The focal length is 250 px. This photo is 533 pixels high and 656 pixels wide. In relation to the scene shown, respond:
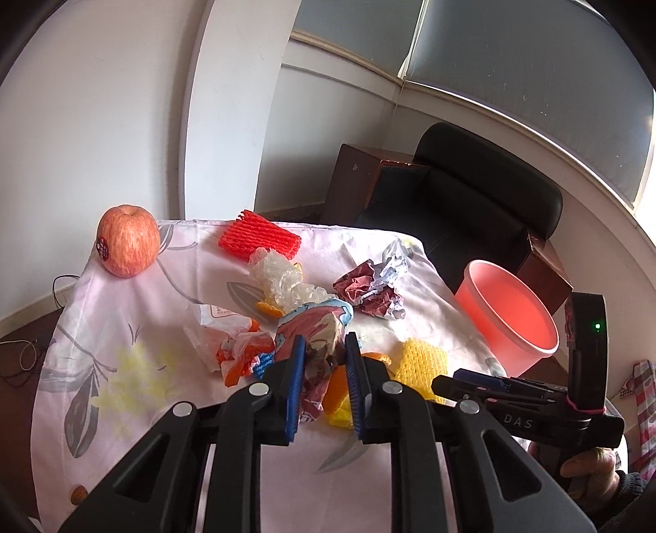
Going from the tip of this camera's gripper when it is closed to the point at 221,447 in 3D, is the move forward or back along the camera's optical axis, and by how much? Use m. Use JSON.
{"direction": "back", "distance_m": 0.081}

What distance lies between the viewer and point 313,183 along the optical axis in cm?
136.1

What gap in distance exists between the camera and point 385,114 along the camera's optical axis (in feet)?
4.38

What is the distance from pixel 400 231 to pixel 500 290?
16.49 inches

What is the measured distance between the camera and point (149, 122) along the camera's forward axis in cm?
51.4

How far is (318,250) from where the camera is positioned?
0.36 meters

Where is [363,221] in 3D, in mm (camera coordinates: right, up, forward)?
(130, 199, 862)

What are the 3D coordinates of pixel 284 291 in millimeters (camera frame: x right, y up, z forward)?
(-38, -12, 228)

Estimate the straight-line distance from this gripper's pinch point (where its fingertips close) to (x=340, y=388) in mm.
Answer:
70

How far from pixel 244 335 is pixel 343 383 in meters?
0.08

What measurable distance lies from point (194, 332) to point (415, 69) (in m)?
1.78

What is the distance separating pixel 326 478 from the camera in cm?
14.1

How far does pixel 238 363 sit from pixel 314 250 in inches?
8.76

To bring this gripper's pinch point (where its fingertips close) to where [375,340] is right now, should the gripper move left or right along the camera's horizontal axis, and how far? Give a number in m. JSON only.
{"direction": "right", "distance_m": 0.053}

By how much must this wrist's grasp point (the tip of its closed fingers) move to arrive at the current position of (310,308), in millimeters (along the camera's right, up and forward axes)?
(-10, 16, 23)

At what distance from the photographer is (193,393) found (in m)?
0.17

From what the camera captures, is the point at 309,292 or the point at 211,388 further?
the point at 309,292

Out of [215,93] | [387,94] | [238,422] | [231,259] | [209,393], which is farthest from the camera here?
[387,94]

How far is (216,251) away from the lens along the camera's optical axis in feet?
0.99

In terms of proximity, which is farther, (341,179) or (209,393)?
(341,179)

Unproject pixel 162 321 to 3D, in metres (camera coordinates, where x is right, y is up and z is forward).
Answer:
(-0.157, -0.041, 0.204)

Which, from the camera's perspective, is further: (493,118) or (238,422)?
(493,118)

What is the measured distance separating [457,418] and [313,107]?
1293 millimetres

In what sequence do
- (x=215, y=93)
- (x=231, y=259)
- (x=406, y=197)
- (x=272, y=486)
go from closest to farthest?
(x=272, y=486), (x=231, y=259), (x=215, y=93), (x=406, y=197)

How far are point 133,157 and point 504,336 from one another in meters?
1.00

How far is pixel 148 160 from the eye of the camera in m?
0.59

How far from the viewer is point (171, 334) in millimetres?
198
